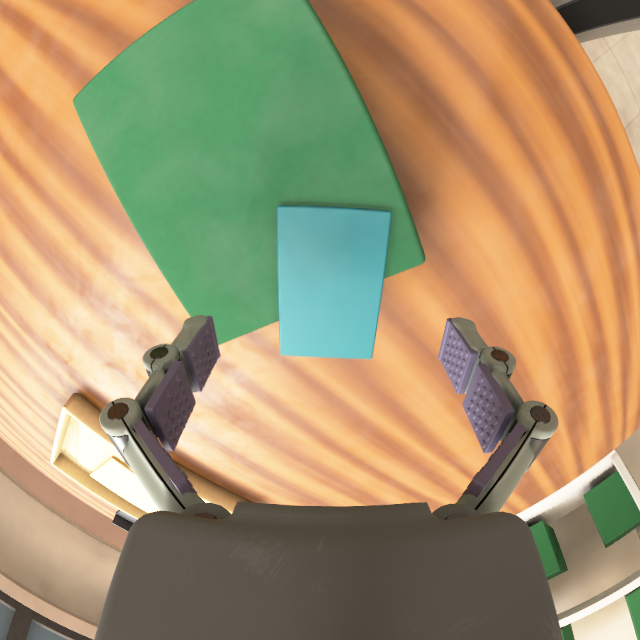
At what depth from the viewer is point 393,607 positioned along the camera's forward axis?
0.098ft

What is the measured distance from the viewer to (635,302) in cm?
23.0

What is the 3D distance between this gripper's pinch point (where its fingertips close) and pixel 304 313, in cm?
4.6

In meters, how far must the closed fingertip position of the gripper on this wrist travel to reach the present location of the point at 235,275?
0.072

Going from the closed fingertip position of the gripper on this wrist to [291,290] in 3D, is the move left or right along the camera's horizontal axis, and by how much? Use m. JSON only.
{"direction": "left", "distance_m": 0.021}

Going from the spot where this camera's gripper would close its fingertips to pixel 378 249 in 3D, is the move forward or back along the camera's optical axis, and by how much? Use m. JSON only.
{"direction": "forward", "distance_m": 0.022}

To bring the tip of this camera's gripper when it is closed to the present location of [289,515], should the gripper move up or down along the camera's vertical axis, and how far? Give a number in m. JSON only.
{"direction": "down", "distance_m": 0.028}

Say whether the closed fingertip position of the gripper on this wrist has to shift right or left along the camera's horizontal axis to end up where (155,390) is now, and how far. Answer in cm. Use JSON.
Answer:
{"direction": "left", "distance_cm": 5.9}

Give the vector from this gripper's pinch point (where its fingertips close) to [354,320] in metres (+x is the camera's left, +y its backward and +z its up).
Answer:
(-0.016, -0.044, 0.007)

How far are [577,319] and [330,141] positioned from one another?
0.973 ft

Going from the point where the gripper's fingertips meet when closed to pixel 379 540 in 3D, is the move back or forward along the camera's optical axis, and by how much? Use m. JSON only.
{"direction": "back", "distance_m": 0.099}

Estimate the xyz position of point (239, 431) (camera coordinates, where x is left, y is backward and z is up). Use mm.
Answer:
(90, -325, -125)

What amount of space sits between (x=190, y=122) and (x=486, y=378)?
0.590ft

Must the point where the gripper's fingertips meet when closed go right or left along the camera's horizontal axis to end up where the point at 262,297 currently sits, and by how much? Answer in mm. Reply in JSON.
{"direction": "left", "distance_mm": 38}

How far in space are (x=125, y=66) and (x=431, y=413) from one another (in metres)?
0.387

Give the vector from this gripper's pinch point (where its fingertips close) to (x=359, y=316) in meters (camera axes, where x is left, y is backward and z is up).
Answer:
(-0.019, -0.043, 0.010)

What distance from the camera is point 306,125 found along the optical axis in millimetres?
133

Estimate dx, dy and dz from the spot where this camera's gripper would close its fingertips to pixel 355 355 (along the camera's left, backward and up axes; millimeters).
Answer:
(-18, -57, -15)

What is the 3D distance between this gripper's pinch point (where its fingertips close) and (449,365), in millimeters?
56

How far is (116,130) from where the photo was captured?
5.04 inches
